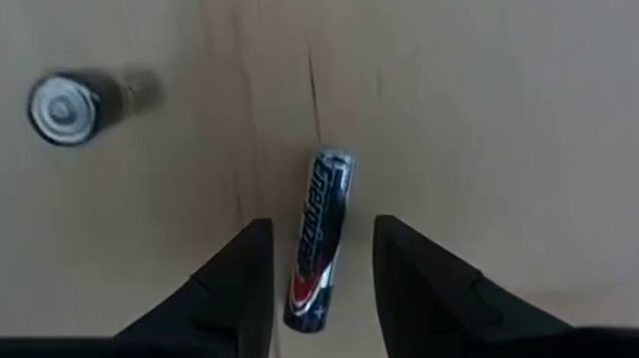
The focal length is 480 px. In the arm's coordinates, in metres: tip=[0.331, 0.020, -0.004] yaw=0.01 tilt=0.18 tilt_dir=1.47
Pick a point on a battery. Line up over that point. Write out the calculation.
Battery: pixel (331, 168)
Spot straight below the gripper: (314, 238)
Gap right in the picture ≈ 0.003 m
Gap up in the picture ≈ 0.018 m
Picture right, in the arm's axes = (cos(yaw), sin(yaw)) = (cos(0.01), sin(0.01)) = (1.000, 0.010)
Picture up, in the arm's axes = (-sin(yaw), cos(yaw)) = (-0.010, 1.000)
Move = gap right * picture right + gap up * picture up = 0.003 * (1.000, 0.010) + 0.018 * (-0.010, 1.000) = (0.003, 0.018) m
Goal = tip + move = (0.331, 0.020) + (0.003, 0.018) = (0.334, 0.038) m
Length of the move = sqrt(0.003^2 + 0.018^2) = 0.018 m
Lined up before moving (within 0.02 m)? 0.018 < 0.02, so yes
